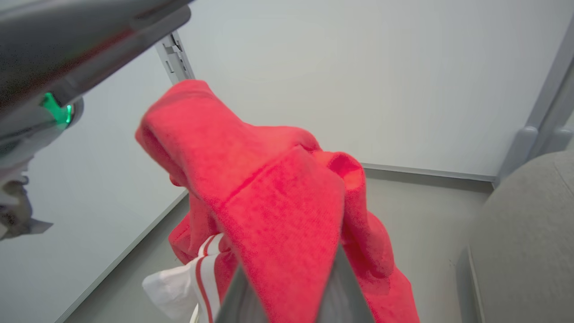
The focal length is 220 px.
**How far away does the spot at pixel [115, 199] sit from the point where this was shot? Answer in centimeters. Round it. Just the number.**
61

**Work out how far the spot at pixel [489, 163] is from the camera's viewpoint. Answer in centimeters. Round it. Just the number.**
61

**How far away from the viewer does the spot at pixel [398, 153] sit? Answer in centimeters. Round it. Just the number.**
70

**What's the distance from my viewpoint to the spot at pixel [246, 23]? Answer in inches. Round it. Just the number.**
25

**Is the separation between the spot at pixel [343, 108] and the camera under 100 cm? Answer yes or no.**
Yes

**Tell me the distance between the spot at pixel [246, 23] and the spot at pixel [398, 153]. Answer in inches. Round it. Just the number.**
24

